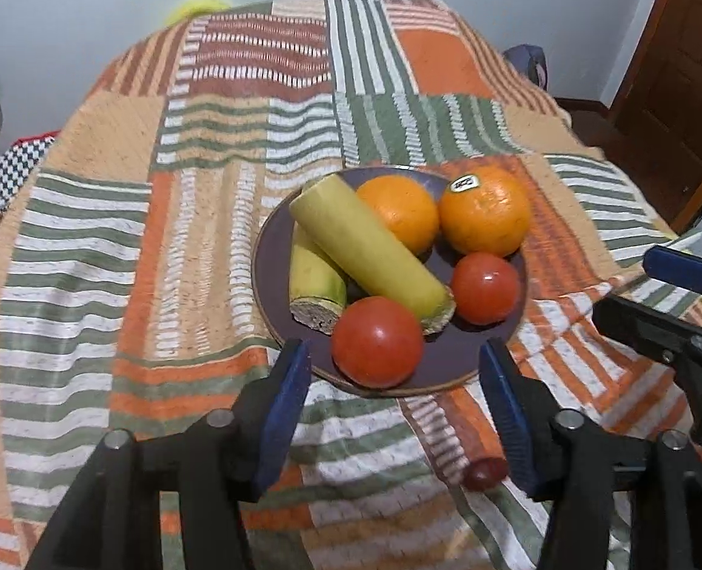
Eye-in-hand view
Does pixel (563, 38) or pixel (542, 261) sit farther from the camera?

Pixel (563, 38) is the farther one.

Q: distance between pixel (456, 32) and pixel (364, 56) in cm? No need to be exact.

Roughly 20 cm.

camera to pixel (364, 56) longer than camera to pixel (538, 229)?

Yes

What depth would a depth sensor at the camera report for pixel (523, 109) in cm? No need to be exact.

Somewhere near 43 cm.

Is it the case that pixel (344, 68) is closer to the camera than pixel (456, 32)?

Yes

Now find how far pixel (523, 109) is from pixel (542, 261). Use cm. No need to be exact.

About 29 cm, straight-line.

